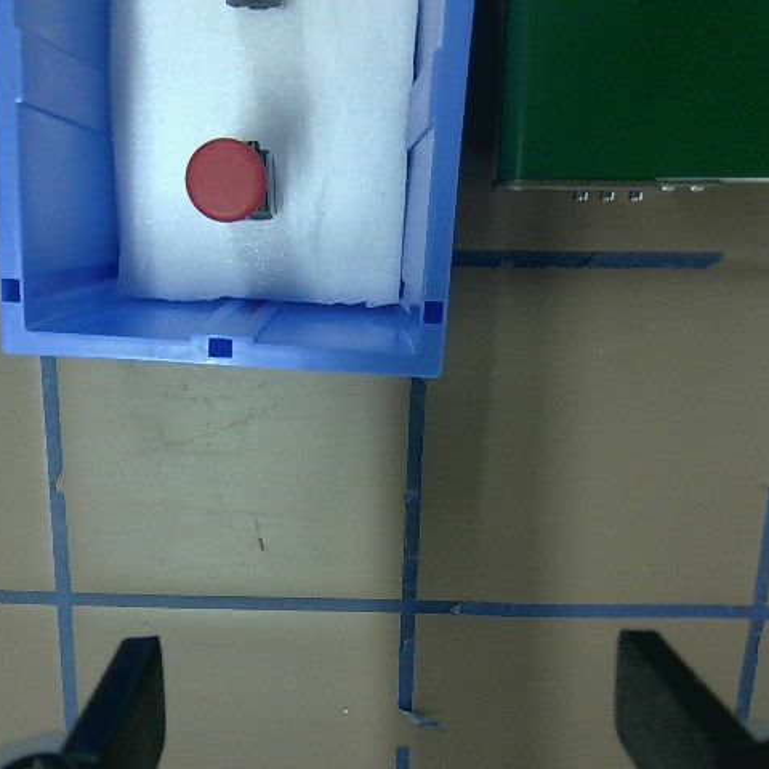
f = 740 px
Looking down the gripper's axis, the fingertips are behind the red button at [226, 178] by 7.9 inches.
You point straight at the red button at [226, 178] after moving 2.4 inches to the left and 5.2 inches up.
